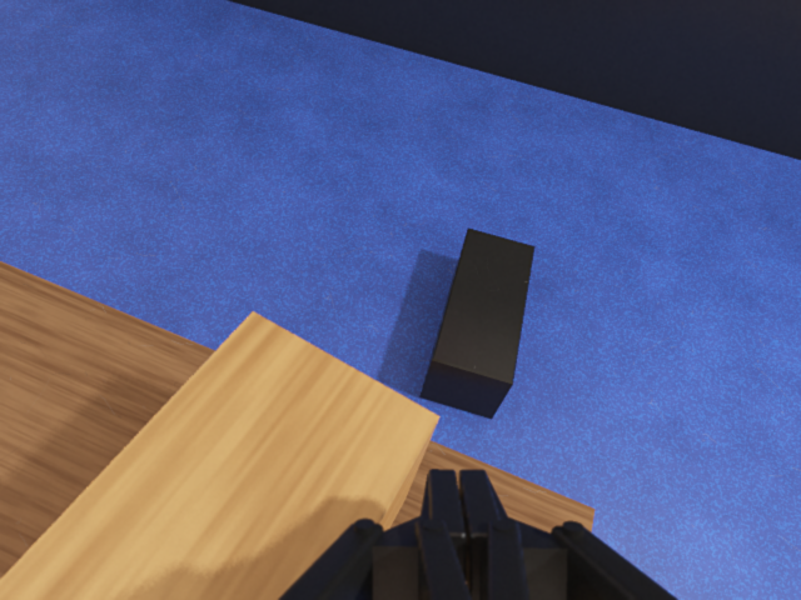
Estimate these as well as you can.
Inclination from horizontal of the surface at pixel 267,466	0 deg
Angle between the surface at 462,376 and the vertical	0 deg
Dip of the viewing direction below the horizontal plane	53 deg
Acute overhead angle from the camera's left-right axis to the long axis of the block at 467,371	75 deg
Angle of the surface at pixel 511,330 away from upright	90 deg
